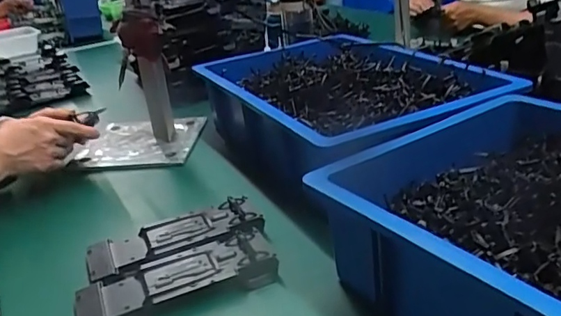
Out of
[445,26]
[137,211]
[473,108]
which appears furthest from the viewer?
[445,26]

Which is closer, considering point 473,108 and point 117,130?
point 473,108

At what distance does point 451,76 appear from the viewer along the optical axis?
0.745 meters

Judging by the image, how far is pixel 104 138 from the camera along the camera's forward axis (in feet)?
3.075

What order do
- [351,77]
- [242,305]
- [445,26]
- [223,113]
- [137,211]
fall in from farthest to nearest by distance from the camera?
1. [445,26]
2. [223,113]
3. [351,77]
4. [137,211]
5. [242,305]

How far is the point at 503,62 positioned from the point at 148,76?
1.943ft

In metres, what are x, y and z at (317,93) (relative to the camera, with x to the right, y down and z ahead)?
(0.061, -0.105, 0.854)

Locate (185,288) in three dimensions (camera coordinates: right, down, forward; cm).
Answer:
(-9.1, 12.6, 50.5)

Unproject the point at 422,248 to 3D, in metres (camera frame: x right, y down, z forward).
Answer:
(0.100, 0.063, 0.368)

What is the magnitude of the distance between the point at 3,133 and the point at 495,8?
1.239m

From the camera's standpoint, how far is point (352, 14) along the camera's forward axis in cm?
153.2

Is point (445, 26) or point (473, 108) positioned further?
point (445, 26)

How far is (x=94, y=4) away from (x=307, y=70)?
171.2 cm

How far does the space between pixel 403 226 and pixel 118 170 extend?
55.3cm

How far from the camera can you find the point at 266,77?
35.80 inches

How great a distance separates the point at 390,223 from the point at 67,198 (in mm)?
529

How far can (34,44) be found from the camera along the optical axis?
1.867m

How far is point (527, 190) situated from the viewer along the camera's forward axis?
1.436 feet

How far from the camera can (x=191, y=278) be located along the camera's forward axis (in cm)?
51.5

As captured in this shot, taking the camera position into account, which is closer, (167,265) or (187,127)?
(167,265)

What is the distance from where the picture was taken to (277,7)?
1.226 m

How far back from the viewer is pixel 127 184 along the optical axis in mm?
804

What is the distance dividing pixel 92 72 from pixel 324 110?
120.9 cm
